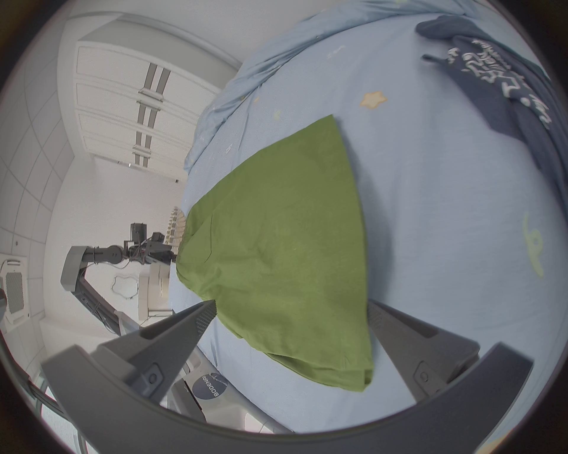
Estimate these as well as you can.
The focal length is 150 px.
The spot at (148, 195) lies at roughly 89.7in from the camera.
Of the pair the spot at (318, 156) and the spot at (158, 213), the one farther out is the spot at (158, 213).
In camera coordinates, the spot at (393, 152) has a depth of 4.8in.
The estimated depth of the spot at (249, 243) from the camera is 8.7in.
